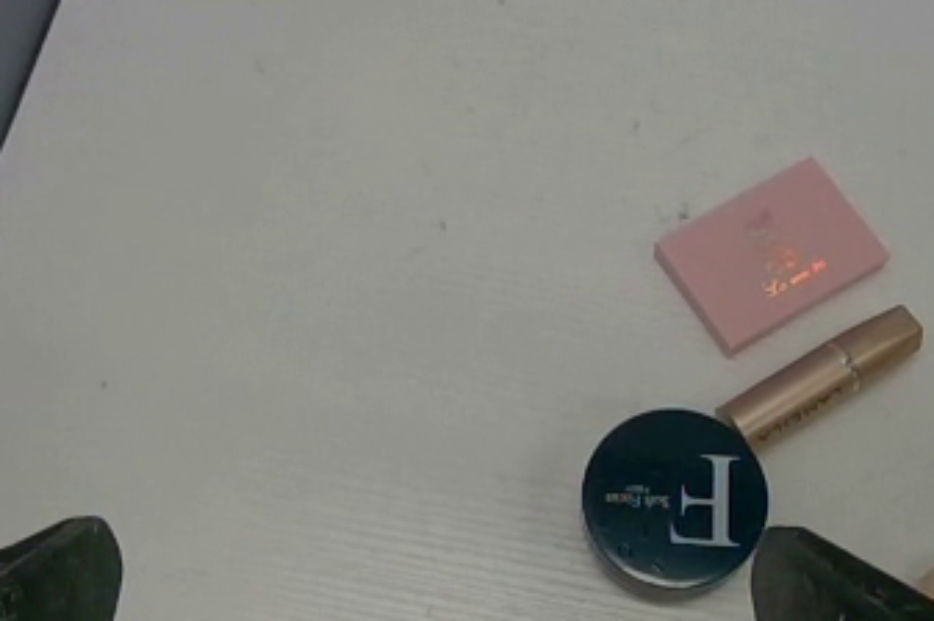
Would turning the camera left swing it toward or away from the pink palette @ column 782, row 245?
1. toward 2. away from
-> 2.
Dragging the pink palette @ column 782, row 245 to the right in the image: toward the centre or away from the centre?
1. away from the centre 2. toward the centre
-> 1.
